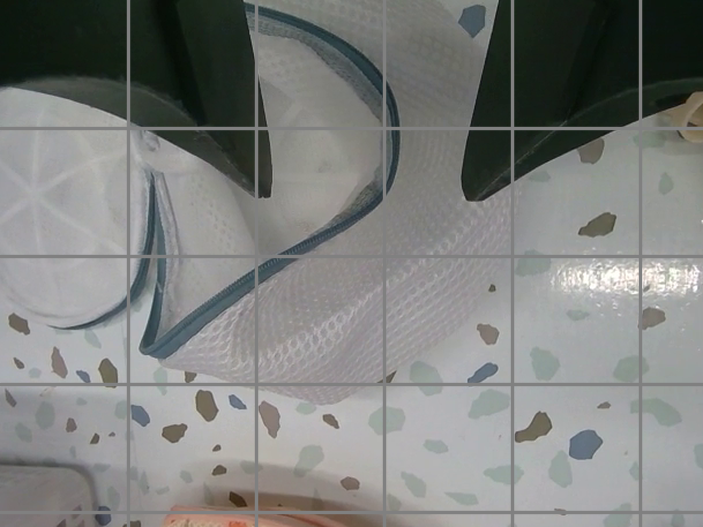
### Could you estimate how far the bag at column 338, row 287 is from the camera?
Estimated at 0.188 m.

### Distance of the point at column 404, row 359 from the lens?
It's 0.200 m away.

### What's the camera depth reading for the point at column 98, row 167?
Its depth is about 0.256 m.

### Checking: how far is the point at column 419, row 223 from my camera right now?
Approximately 0.194 m.

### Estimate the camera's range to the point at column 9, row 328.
It's about 0.295 m away.

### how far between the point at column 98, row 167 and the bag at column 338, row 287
My estimate is 0.170 m.

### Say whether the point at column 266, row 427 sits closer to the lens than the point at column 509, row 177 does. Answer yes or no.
No.

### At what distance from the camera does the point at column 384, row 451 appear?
It's 0.230 m away.

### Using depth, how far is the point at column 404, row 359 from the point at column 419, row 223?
0.060 m

